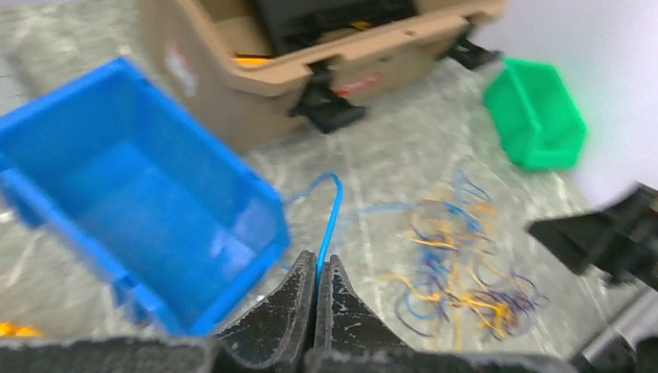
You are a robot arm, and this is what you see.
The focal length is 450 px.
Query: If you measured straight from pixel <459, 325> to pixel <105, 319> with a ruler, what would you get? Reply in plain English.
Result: Measured point to point, pixel <459, 325> and pixel <105, 319> are 39.8 cm apart.
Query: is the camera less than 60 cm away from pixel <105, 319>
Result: Yes.
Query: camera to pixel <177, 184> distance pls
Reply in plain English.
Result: From the look of it, pixel <177, 184> is 51.3 cm from the camera.
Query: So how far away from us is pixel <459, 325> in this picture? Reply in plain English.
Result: From where the picture was taken, pixel <459, 325> is about 55.2 cm away.
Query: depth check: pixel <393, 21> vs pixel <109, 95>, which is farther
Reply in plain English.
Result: Between pixel <393, 21> and pixel <109, 95>, the one lying at greater depth is pixel <393, 21>.
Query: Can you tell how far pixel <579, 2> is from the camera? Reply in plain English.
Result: The z-distance from the camera to pixel <579, 2> is 72.4 cm.
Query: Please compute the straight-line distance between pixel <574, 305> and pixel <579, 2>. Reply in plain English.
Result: The estimated distance from pixel <579, 2> to pixel <574, 305> is 47.8 cm.
